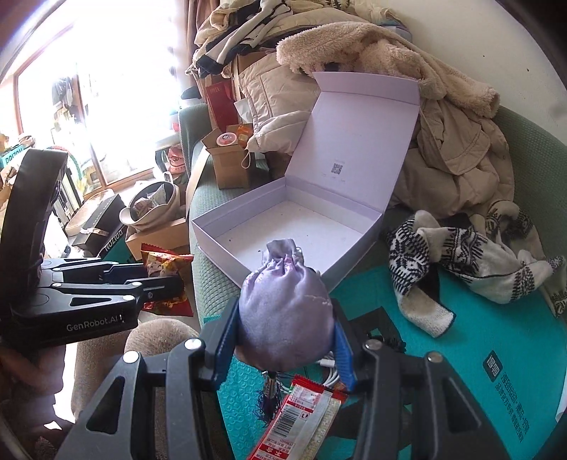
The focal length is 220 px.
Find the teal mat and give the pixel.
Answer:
(478, 326)

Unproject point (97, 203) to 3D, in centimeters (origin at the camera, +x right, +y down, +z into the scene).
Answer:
(-169.8, -38.2, 145.5)

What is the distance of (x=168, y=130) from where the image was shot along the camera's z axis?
4.149 ft

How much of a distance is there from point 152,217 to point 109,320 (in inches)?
25.00

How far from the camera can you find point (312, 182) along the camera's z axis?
411 mm

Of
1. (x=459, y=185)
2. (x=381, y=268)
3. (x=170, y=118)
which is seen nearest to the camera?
(x=381, y=268)

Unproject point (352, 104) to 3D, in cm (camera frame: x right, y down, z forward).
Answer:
(14.3, -28.7, 36.1)

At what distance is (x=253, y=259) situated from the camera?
1.130 feet

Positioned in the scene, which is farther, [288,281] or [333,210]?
[333,210]

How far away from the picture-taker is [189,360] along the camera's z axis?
0.218 ft

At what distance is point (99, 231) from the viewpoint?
69.1 cm

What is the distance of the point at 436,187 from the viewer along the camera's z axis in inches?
14.64

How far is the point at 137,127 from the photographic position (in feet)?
5.73

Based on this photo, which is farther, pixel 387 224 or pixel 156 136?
pixel 156 136

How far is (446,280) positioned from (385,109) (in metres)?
0.33

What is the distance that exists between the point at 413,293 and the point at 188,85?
1.91 meters

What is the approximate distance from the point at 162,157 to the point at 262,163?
0.97 metres

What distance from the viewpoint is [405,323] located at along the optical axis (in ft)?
0.79
